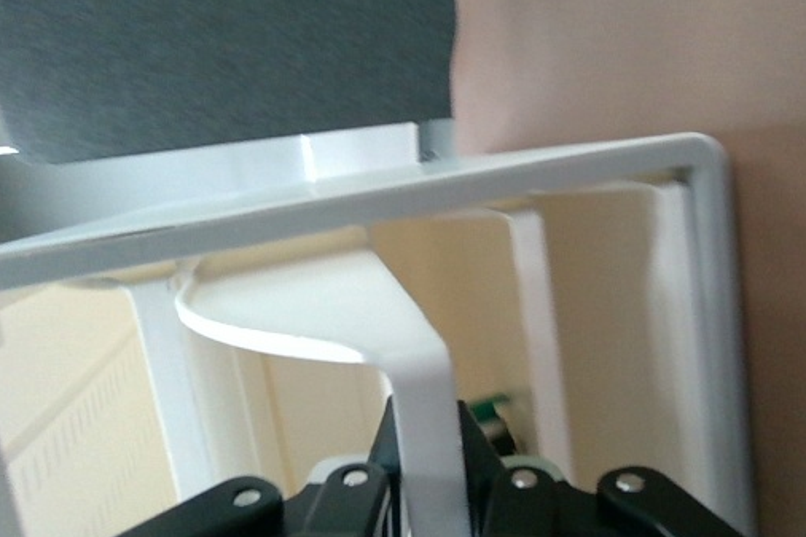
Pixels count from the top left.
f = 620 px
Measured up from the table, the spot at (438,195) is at 13 centimeters.
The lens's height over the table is 17 centimeters.
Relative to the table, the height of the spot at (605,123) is 0 centimeters.
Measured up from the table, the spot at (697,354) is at 2 centimeters.
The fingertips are 15 centimeters off the table.
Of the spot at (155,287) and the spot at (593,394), the spot at (155,287) is higher.
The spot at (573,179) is 7 centimeters above the table.
